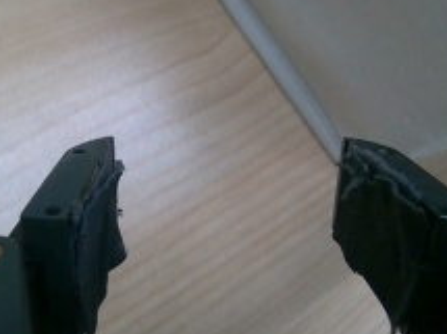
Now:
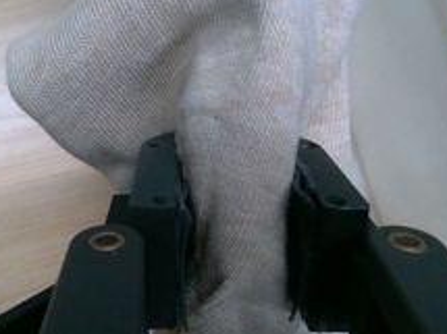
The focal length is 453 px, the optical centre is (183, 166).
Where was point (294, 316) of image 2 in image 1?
on the gripper
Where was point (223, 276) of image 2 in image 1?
moved
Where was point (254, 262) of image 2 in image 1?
moved
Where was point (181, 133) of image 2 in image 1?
moved
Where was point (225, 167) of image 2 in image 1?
moved
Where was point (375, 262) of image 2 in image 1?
on the gripper
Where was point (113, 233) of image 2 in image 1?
on the gripper
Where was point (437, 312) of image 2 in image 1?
on the gripper
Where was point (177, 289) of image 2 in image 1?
on the gripper
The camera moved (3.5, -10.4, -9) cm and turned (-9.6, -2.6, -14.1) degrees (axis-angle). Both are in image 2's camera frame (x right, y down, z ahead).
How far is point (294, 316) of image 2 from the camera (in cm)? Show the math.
Same point in image 1: it moves with the camera, so can't triangulate
Estimated depth ≈ 9.0 cm
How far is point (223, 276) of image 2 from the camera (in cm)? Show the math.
Same point in image 1: it moved, so can't triangulate
Estimated depth ≈ 8.8 cm
